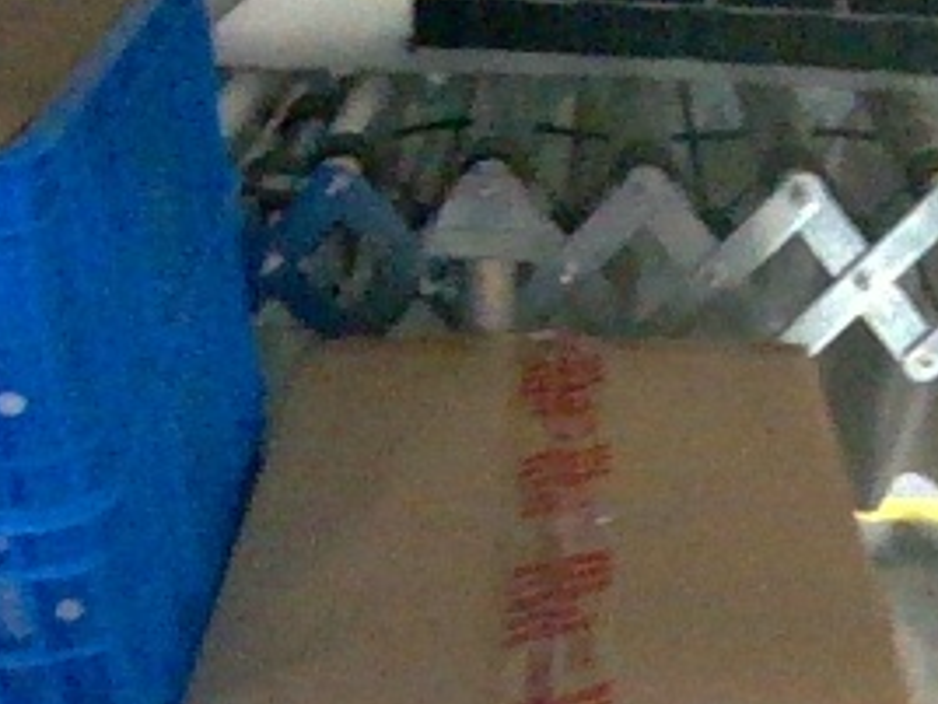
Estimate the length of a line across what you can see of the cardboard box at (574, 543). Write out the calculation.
Real size: about 37.1 cm
Endpoints: (252, 511), (869, 574)
Size in pixels = sqrt((869 - 252)^2 + (574 - 511)^2) = 620 px
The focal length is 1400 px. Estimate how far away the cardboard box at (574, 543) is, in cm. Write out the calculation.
Distance = focal length * real size / size in pixels = 1400 * 37.1 / 620 = 83.8 cm
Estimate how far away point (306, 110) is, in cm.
116.3
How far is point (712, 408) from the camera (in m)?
0.963
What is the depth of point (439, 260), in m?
1.044
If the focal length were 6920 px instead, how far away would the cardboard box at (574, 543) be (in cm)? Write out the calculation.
Distance = focal length * real size / size in pixels = 6920 * 37.1 / 620 = 414.1 cm
